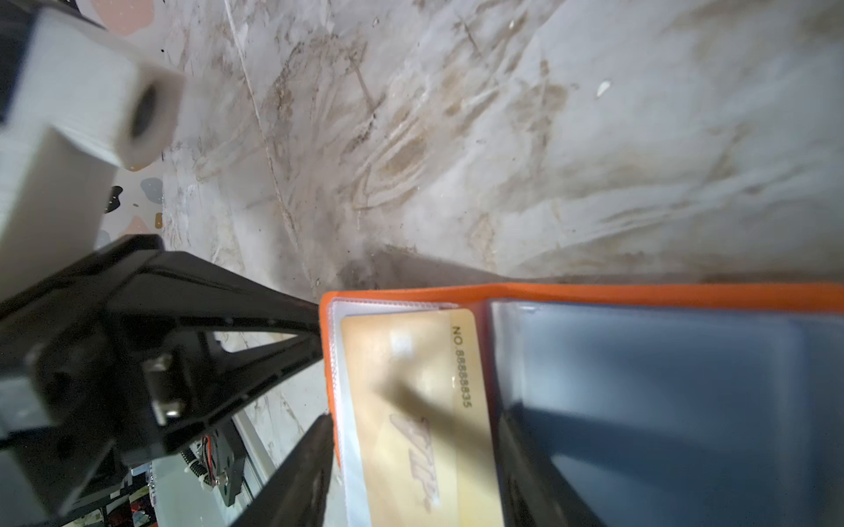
Question: Tell me whether the jaws would still fall short of the tan-gold credit card seen at (411, 354) once pushed 1.6 in along their axis.
Answer: no

Question: Would the jaws have to travel up or down in the wrist-cam image to be aimed directly at the tan-gold credit card seen at (411, 354)? Answer in a sentence.
Answer: Shift up.

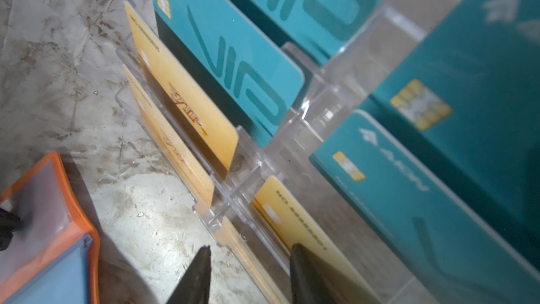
Question: Tell me whether the jaws would still fall short of the gold credit card seen at (209, 128) once pushed 2 in along their axis.
Answer: no

Question: Would the jaws have to travel up or down in the wrist-cam image to be aimed directly at the gold credit card seen at (209, 128)? Answer in a sentence.
Answer: Shift up.

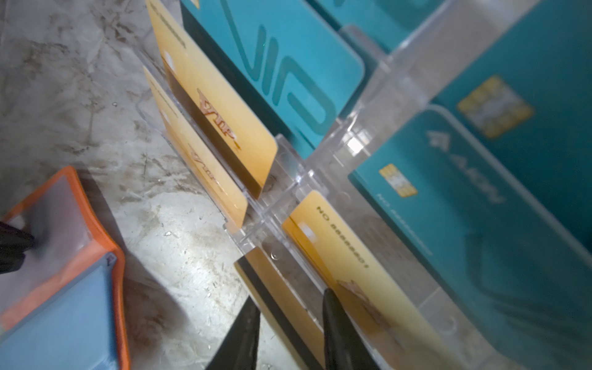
Question: Tell me whether the jaws would still fall short of the gold credit card seen at (241, 137) once pushed 0.6 in along their axis.
Answer: yes

Question: Would the jaws have to travel up or down in the wrist-cam image to be aimed directly at the gold credit card seen at (241, 137)? Answer in a sentence.
Answer: Shift up.

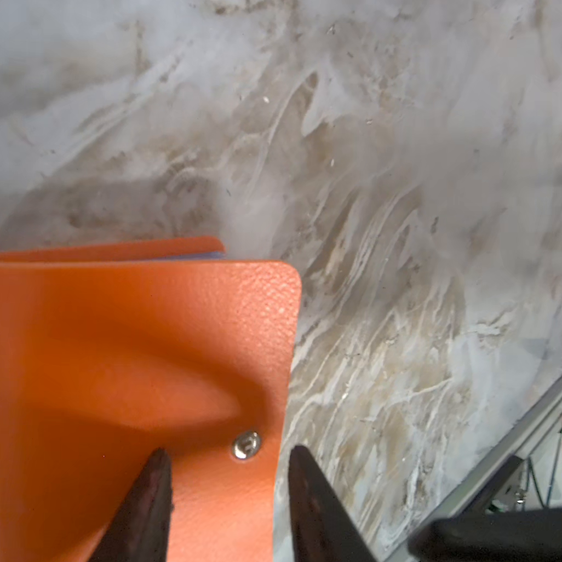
Question: Would the jaws have to travel up or down in the wrist-cam image to be aimed directly at the orange cover seen at (132, 356)? Answer in a sentence.
Answer: Shift up.

